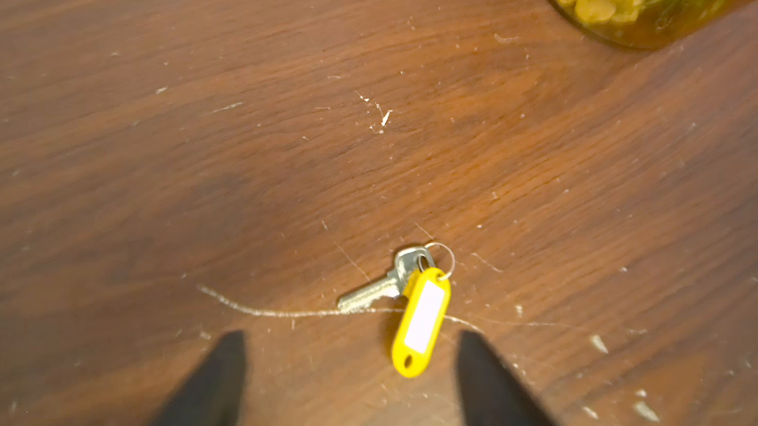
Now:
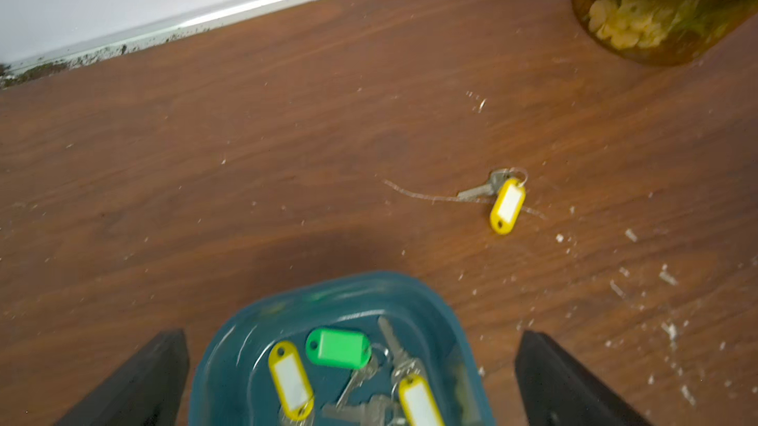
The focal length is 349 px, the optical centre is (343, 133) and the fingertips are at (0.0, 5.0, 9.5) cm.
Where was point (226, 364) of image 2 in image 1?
out of view
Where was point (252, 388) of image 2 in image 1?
out of view
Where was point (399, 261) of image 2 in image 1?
out of view
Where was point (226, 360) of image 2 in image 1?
out of view
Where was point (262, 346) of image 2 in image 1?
out of view
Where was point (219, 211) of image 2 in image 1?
out of view
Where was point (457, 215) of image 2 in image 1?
[335, 345]
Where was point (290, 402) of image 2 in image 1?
out of view
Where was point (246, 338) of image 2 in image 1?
out of view
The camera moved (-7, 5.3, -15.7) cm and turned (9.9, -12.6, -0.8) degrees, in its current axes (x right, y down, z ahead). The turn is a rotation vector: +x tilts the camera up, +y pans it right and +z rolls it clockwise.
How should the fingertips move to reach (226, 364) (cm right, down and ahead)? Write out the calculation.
Match in image 1: out of view, so can't triangulate
Depth ≈ 21.6 cm
Right of the camera ≈ -7.3 cm
Down from the camera ≈ 13.3 cm
Offset = (right, down, depth) - fingertips = (-7.3, 13.3, 21.6) - (0.0, 5.0, 9.5) = (-7.3, 8.3, 12.1) cm
Between the fingers? no
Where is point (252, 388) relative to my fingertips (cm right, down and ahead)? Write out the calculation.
Match in image 1: out of view, so can't triangulate
Depth ≈ 24.3 cm
Right of the camera ≈ -6.4 cm
Down from the camera ≈ 16.6 cm
Offset = (right, down, depth) - fingertips = (-6.4, 16.6, 24.3) - (0.0, 5.0, 9.5) = (-6.4, 11.6, 14.8) cm
Between the fingers? no
